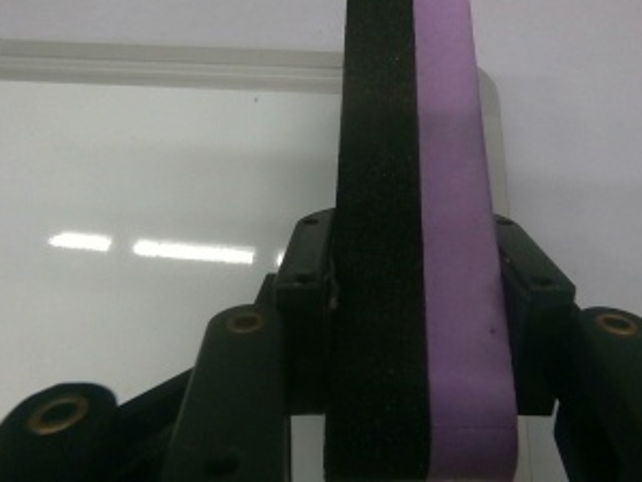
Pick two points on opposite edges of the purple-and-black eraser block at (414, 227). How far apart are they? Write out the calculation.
Actual span ≈ 2.8 cm
Opposite edges: (334, 227), (493, 227)
Span in the image = 493 - 334 = 159 px
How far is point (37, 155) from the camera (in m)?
0.148
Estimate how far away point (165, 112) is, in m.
0.155
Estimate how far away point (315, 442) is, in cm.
9.9
